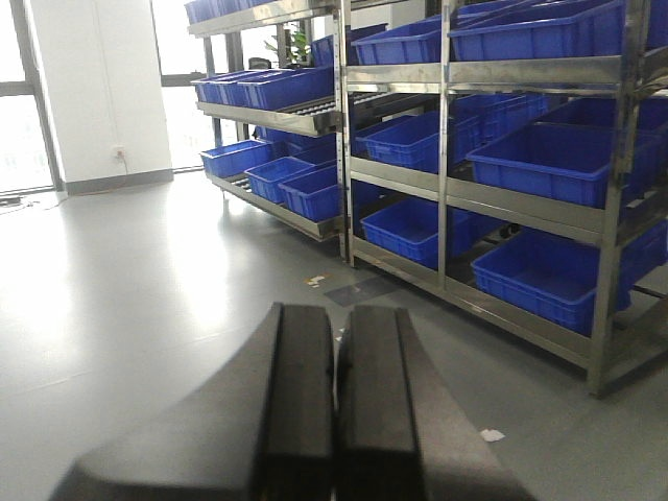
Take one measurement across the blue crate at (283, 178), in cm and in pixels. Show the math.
Physical size ≈ 39.8 cm
Endpoints: (251, 190), (314, 168)
Size in pixels = √((314 - 251)² + (190 - 168)²) = 67 px
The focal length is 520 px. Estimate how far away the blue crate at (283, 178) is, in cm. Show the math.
Depth = focal length · physical size / size in pixels = 520 · 39.8 / 67 = 308.9 cm
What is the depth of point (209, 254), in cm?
279.9
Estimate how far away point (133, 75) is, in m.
3.994
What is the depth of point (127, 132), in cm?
407.7
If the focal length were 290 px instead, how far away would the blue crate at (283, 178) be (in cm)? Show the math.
Depth = focal length · physical size / size in pixels = 290 · 39.8 / 67 = 172.3 cm
